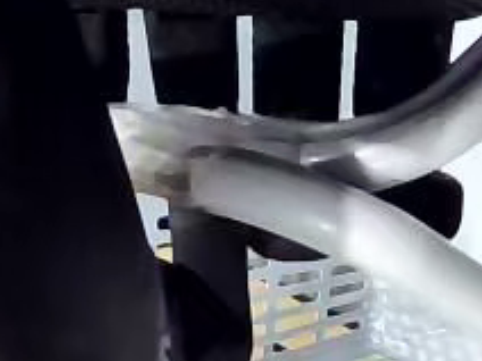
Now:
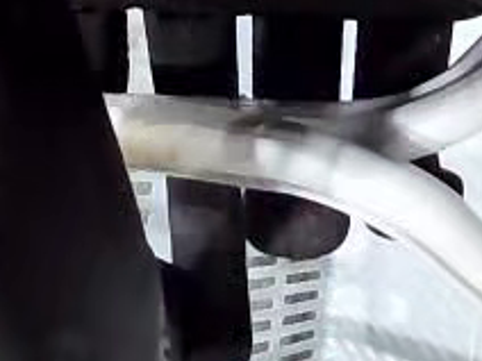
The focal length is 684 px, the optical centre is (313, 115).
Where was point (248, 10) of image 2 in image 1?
on the gripper
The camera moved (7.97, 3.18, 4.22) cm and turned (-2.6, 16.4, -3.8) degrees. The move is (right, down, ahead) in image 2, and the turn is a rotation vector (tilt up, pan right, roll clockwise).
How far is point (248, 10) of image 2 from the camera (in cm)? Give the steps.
In image 1: it moves with the camera, so can't triangulate
Depth ≈ 6.8 cm
